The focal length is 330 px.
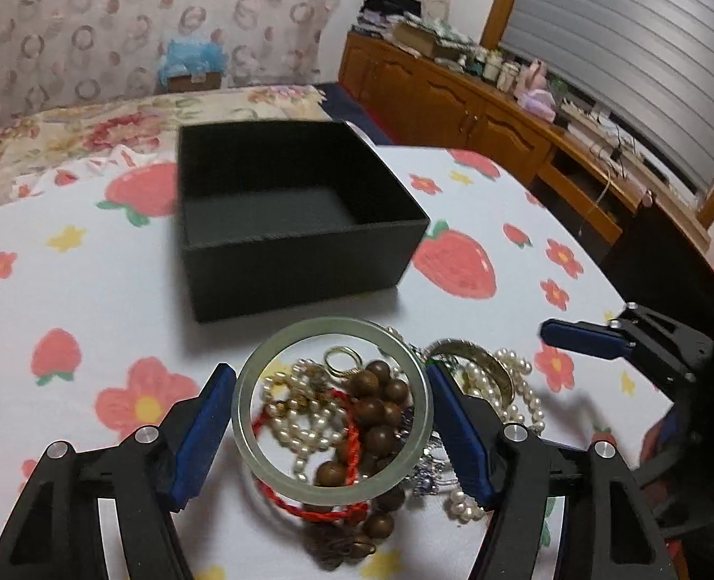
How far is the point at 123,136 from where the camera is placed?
0.74 m

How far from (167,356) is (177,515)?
80mm

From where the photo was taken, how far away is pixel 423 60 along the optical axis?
1346 millimetres

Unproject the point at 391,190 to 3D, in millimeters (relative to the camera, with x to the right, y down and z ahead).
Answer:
(22, -62, 201)

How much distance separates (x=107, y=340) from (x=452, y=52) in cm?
182.2

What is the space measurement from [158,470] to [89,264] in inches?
6.71

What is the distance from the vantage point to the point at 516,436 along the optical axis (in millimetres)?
73

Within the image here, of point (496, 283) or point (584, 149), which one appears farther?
point (584, 149)

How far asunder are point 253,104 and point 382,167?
1.07 meters

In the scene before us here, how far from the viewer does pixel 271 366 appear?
6.34 inches

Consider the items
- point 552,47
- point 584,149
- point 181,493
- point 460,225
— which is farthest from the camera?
point 552,47

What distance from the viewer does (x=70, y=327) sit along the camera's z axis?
134mm

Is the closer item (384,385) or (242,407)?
(242,407)

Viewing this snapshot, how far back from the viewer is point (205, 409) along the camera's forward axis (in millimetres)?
86

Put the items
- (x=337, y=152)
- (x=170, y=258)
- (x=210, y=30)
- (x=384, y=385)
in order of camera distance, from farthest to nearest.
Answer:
(x=210, y=30) > (x=337, y=152) > (x=170, y=258) > (x=384, y=385)

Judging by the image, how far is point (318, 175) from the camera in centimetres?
26.0

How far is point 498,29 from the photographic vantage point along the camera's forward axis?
132.7cm

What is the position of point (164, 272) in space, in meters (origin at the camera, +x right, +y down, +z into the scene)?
(-0.115, -0.010, 0.177)

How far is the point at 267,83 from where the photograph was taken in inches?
67.60

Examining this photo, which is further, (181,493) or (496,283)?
(496,283)

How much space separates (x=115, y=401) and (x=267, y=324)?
0.09 meters

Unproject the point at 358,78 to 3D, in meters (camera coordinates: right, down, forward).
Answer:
(0.035, -1.337, 1.808)

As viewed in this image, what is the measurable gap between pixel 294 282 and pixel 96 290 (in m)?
0.12
